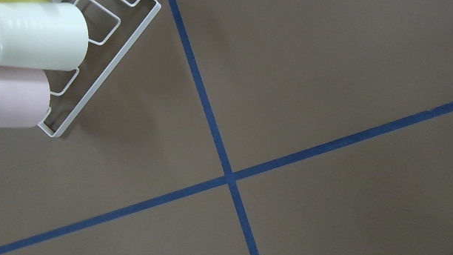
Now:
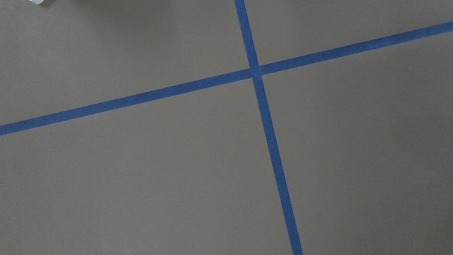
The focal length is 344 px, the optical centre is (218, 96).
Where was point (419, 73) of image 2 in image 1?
[379, 168]
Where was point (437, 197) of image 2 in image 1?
out of view
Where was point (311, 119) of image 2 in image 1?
[284, 218]
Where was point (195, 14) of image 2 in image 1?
[176, 133]
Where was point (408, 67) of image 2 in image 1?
[367, 164]
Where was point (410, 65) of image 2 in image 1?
[369, 162]
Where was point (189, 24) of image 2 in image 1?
[172, 141]
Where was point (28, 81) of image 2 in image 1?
[53, 199]
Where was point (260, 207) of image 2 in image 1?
out of view
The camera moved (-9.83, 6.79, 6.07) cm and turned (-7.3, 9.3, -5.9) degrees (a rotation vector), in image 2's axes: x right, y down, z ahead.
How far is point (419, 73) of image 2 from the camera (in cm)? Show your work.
In image 1: (379, 168)
Lens distortion: small
Corrected for the turn = (379, 168) rotated by (7.3, -9.3, 5.9) degrees = (308, 133)
Parallax in x = 308 − 419 = -111 px
Pixels from centre = 308 − 218 = 90 px
Depth = (focal length × move right − pixels from centre × move ahead) ÷ parallax = (344 × (-9.83) − 90 × 6.07) ÷ (-111) = (-3381.52 − 546.3) ÷ (-111) = -3927.82 ÷ (-111) = 35.4 cm
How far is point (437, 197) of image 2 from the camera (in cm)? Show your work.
In image 1: out of view, so can't triangulate
Depth ≈ 34.9 cm
